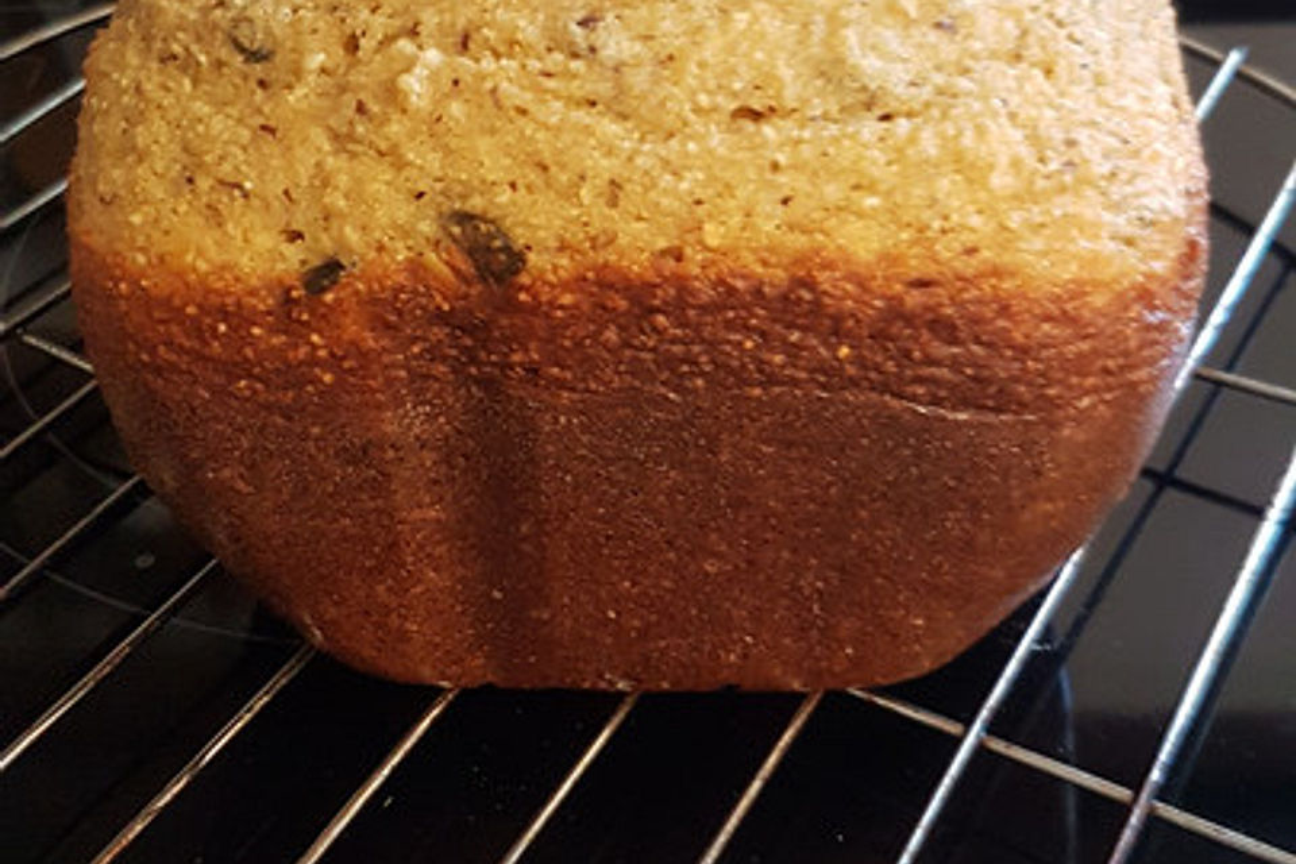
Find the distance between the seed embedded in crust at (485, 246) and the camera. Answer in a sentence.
The estimated depth of the seed embedded in crust at (485, 246) from the camera is 308mm.
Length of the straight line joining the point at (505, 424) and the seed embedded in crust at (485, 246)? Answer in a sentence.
Taking depth into account, the point at (505, 424) and the seed embedded in crust at (485, 246) are 29mm apart.
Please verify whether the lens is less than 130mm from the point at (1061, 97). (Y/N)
N
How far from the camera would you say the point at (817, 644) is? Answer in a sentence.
In camera coordinates, the point at (817, 644) has a depth of 358mm.
